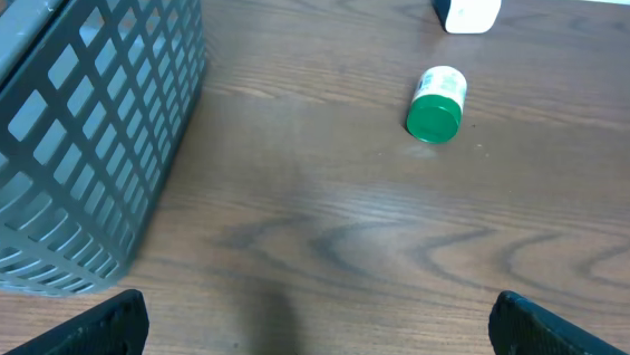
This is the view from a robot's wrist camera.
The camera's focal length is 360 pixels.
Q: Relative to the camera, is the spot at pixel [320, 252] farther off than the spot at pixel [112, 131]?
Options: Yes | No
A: Yes
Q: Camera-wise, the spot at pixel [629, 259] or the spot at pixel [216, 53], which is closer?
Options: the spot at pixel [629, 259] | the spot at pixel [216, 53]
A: the spot at pixel [629, 259]
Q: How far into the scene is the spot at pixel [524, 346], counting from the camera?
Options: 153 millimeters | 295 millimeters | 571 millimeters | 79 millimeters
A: 79 millimeters
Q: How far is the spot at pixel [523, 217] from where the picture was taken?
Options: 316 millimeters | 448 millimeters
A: 448 millimeters
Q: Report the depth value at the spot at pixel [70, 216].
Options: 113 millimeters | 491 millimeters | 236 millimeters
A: 236 millimeters
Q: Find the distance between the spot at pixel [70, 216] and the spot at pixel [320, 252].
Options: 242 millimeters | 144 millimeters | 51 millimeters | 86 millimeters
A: 242 millimeters
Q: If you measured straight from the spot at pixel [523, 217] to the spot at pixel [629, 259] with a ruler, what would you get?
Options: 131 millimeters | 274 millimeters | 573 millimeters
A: 131 millimeters
